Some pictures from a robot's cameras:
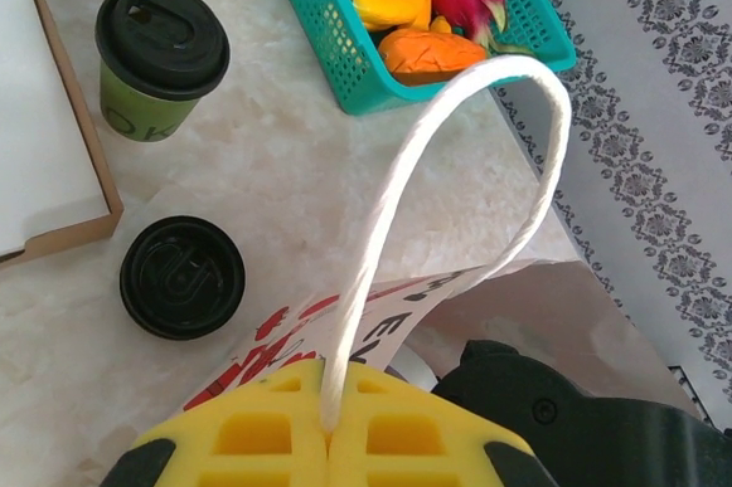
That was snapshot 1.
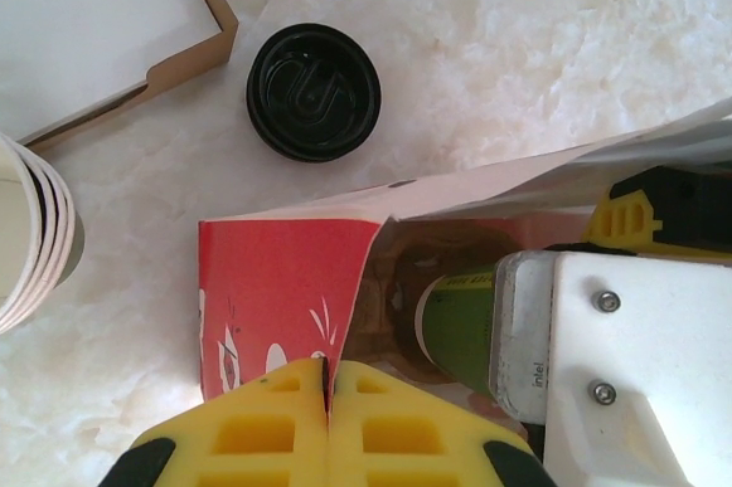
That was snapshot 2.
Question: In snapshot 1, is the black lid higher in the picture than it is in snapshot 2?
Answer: no

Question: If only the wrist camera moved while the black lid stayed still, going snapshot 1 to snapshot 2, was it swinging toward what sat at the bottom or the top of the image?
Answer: the bottom

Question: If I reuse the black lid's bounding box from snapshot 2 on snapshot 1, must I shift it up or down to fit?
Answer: down

